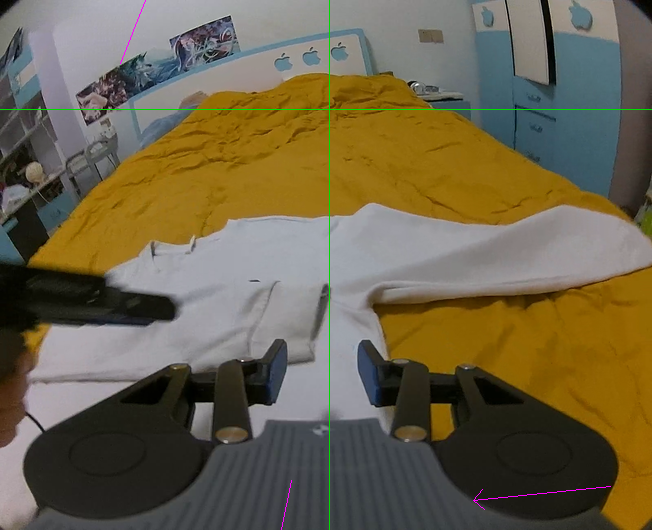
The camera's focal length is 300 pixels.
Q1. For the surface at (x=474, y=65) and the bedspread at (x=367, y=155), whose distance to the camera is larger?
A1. the surface at (x=474, y=65)

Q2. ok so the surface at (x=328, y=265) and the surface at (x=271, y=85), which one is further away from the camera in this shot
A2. the surface at (x=271, y=85)

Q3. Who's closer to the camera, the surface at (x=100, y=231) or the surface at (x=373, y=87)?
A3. the surface at (x=100, y=231)

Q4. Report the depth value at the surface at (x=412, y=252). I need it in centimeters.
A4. 29.1 centimeters

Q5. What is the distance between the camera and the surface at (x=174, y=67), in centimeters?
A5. 147.3 centimeters

